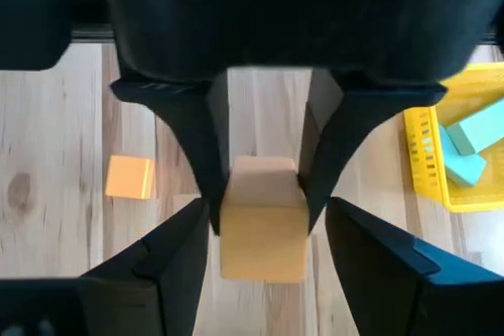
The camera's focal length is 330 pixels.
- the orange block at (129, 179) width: 3.2 centimetres
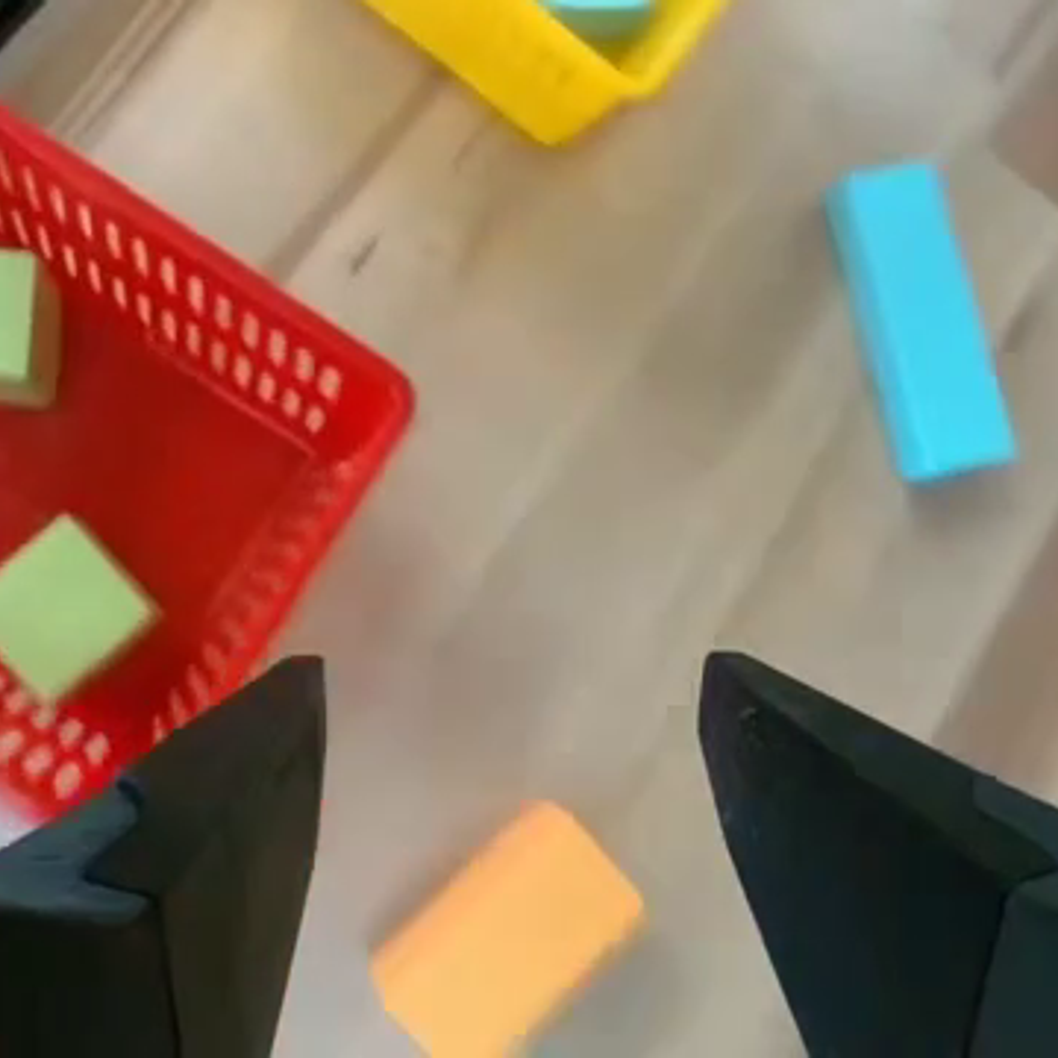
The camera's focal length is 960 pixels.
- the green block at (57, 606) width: 3.1 centimetres
